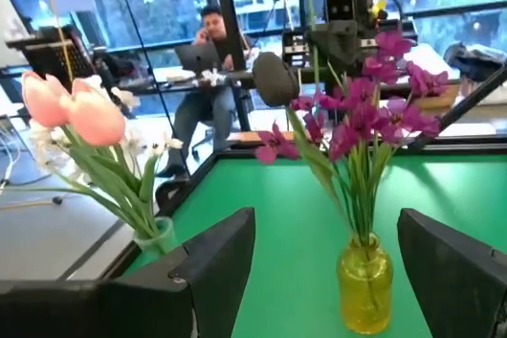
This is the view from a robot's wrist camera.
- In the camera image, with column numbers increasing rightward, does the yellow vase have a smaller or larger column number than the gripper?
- larger
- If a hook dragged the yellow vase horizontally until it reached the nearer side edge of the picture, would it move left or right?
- right
